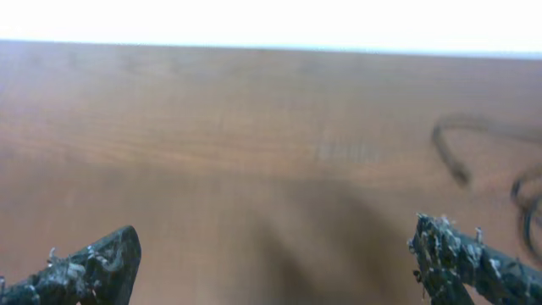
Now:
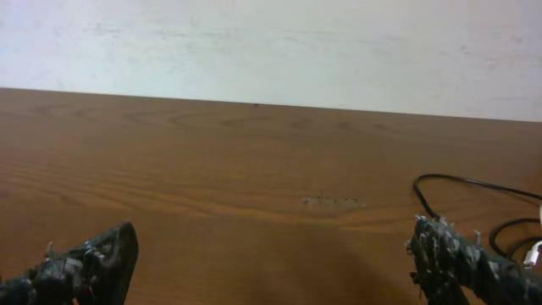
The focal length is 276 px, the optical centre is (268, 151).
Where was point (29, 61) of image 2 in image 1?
out of view
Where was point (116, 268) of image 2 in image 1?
on the gripper
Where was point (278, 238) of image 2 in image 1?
[289, 195]
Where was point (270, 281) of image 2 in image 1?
[283, 240]
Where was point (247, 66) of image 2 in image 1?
out of view
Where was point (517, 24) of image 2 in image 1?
out of view
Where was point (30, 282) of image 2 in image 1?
on the gripper
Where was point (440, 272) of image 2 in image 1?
on the gripper
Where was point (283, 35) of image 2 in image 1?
out of view
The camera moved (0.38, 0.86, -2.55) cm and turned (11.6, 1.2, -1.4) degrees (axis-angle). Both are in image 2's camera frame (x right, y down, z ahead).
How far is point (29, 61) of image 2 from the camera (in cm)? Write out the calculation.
In image 1: out of view, so can't triangulate
Depth by eye ≈ 60.7 cm
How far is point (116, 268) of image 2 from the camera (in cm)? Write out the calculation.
In image 1: it moves with the camera, so can't triangulate
Depth by eye ≈ 8.2 cm
